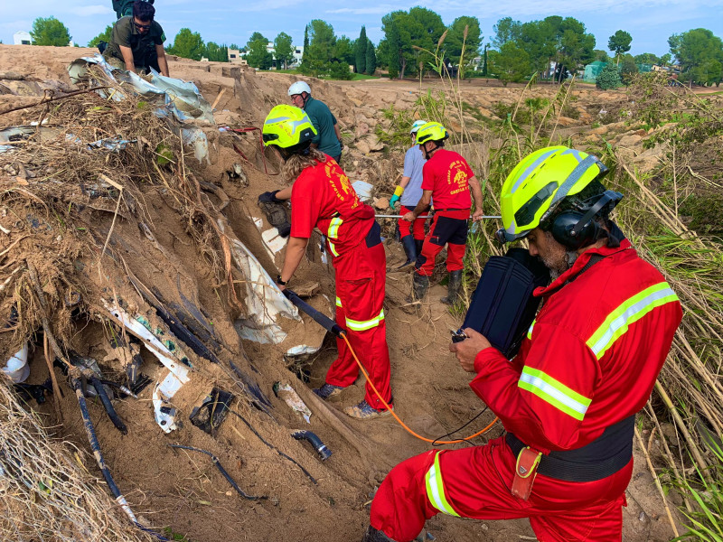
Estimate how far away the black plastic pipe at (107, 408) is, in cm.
248.2
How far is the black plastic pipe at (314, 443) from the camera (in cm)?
313.9
